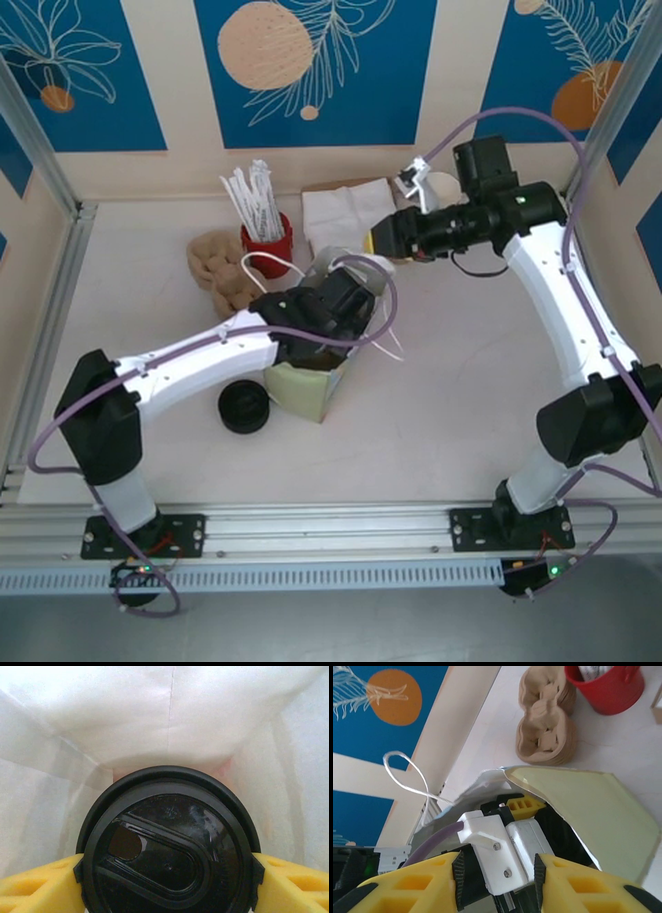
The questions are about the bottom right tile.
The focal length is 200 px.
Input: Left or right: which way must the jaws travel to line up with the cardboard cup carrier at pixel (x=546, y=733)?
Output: right
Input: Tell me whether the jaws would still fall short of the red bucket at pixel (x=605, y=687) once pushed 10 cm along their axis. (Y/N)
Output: Y
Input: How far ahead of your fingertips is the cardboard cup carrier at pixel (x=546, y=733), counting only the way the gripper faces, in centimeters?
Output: around 35.6 cm
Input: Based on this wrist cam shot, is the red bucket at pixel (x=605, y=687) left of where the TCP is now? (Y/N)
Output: N
